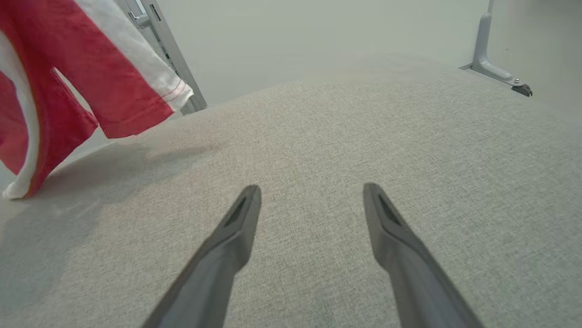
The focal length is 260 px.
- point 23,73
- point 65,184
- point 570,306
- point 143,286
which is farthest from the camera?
point 65,184

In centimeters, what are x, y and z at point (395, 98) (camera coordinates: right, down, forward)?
(12.2, -7.7, 29.9)

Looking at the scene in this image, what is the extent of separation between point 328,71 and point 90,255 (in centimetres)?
37.5

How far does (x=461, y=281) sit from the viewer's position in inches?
5.50

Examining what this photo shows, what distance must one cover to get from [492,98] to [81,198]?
0.46 m

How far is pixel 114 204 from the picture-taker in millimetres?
258

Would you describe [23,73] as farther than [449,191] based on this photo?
Yes

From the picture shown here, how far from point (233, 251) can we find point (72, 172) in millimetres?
371

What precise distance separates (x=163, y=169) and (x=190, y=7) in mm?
511

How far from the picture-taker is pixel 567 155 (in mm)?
188

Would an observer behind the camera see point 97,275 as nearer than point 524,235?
No

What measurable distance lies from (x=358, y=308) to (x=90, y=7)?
0.31 metres

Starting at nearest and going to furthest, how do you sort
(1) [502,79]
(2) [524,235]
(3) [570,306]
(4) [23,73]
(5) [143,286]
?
(3) [570,306]
(2) [524,235]
(5) [143,286]
(4) [23,73]
(1) [502,79]

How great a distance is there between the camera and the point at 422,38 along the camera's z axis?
0.81 metres

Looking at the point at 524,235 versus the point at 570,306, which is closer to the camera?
the point at 570,306

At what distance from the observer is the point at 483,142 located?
8.46 inches

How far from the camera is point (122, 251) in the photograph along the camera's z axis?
20.7 centimetres

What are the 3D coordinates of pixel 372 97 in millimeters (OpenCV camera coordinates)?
(98, -80, 309)

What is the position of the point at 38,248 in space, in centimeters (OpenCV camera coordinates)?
(-23.5, 7.8, 23.5)

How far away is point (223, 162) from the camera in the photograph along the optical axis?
0.27m

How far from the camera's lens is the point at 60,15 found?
216mm

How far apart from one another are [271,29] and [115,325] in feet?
2.29

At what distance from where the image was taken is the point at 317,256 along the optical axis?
0.557 ft
